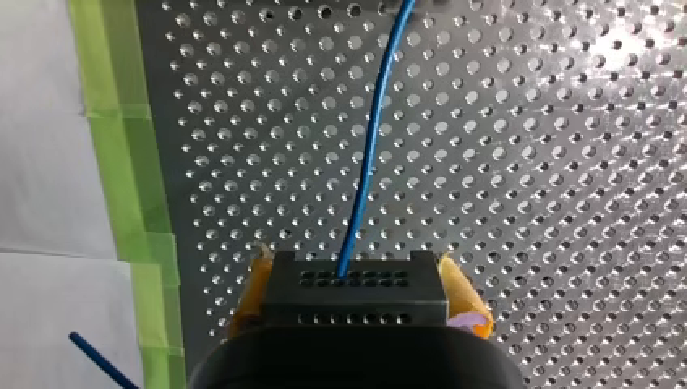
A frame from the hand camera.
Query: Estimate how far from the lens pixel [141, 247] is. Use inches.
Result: 15.8 inches
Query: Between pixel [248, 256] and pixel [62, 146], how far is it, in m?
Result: 0.168 meters
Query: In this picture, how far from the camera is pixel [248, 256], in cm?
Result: 39.4 centimeters
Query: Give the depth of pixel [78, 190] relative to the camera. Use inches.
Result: 15.4 inches
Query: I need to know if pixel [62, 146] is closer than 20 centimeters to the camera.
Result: Nope
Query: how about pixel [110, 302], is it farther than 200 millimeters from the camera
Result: Yep
